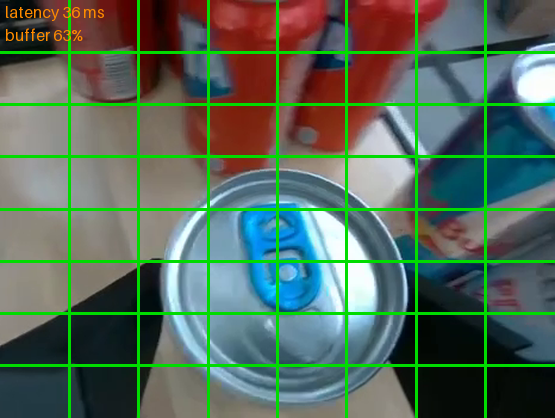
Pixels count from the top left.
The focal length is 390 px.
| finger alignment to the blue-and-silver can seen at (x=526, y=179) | right by 0.080 m; up by 0.023 m |
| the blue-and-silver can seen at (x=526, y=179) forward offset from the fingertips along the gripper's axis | 0.020 m |
